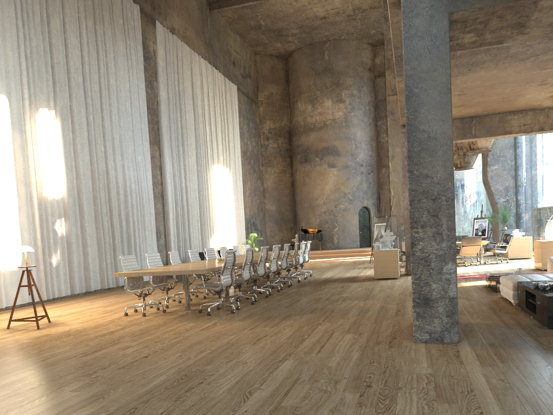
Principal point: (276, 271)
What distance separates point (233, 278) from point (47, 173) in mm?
5899

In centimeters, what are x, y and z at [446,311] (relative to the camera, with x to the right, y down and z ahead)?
(175, 41, 486)

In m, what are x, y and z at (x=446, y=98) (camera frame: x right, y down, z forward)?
(1.68, -1.71, 4.69)

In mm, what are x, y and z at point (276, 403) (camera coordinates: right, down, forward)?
(-2, 942, 3397)

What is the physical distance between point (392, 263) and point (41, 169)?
8450 mm

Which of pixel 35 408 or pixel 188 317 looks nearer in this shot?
pixel 35 408

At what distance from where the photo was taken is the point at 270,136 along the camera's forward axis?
27363 millimetres

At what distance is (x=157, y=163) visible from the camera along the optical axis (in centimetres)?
1600

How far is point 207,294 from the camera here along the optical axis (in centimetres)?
1045

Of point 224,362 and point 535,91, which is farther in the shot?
point 535,91

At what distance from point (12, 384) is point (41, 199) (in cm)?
747

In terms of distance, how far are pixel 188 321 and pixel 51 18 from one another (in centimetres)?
880

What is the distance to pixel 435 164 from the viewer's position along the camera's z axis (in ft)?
15.7

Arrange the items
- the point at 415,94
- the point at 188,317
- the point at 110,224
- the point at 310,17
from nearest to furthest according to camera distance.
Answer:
the point at 415,94, the point at 188,317, the point at 110,224, the point at 310,17

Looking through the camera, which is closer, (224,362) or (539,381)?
(539,381)

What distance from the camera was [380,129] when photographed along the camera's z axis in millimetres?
27005

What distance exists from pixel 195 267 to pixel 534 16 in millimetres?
5718

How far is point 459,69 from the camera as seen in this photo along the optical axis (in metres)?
8.08

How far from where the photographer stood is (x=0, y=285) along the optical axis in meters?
9.50

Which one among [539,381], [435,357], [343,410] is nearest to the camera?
[343,410]

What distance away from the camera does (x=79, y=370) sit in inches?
182

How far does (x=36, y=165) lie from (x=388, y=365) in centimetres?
955

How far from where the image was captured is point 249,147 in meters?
25.2
